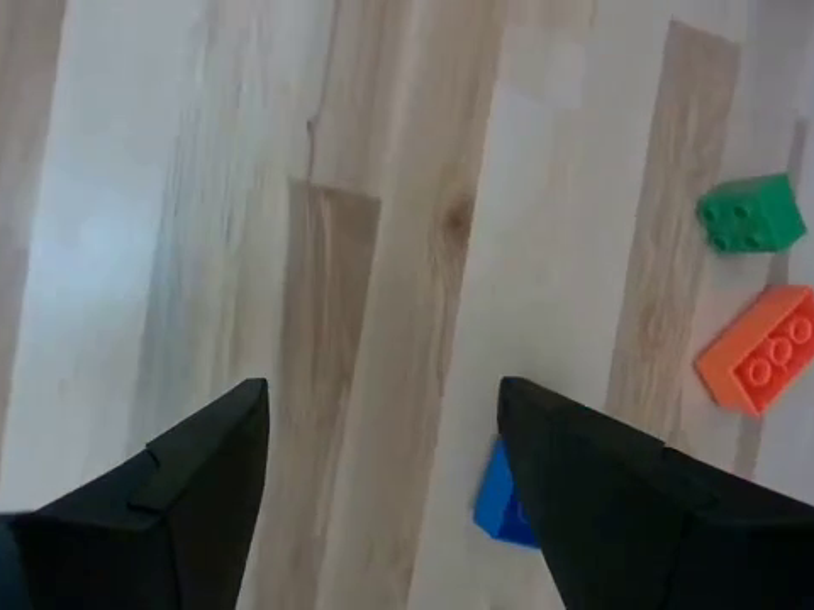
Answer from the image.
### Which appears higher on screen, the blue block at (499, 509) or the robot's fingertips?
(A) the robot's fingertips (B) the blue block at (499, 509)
A

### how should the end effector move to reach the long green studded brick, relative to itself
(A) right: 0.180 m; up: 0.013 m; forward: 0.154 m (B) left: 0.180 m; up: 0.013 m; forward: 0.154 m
A

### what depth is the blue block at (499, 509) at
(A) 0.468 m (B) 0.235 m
B

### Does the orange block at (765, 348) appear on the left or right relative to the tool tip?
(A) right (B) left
A

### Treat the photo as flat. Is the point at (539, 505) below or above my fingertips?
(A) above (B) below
B

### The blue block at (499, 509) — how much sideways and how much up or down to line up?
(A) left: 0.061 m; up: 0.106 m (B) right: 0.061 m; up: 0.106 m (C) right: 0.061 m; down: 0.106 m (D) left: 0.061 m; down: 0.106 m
C

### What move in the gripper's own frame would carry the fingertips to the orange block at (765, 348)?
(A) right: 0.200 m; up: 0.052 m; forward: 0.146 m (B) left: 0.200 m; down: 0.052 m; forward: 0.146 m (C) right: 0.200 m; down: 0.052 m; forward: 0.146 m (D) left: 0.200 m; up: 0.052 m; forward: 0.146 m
C

